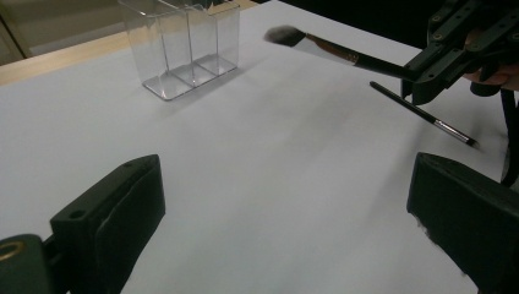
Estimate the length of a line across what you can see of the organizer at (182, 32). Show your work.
Actual size: about 13.2 cm
Edges: (132, 50), (238, 50)
Apparent size = 238 - 132 = 106 px
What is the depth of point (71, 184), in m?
0.230
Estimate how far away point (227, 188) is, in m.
0.242
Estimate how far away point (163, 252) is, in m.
0.196
